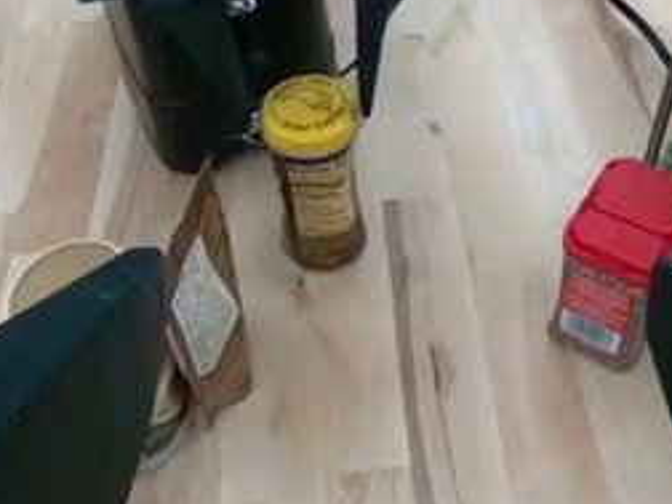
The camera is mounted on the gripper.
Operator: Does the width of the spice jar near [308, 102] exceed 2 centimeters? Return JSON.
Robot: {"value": true}
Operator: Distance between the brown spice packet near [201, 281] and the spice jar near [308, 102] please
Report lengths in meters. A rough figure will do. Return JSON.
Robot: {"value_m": 0.10}
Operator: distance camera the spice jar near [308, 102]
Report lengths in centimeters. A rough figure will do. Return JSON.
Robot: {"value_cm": 43}
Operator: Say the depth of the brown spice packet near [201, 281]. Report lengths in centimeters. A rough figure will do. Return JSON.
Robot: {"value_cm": 38}
